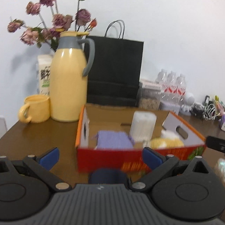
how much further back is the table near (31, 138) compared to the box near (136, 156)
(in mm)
79 mm
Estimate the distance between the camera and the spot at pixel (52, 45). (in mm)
452 mm
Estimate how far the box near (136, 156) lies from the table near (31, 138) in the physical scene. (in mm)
284 mm
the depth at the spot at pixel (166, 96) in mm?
660 mm
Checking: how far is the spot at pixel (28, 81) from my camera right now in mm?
606 mm
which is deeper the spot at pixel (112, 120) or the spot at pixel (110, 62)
the spot at pixel (110, 62)
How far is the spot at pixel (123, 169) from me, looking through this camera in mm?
244 mm
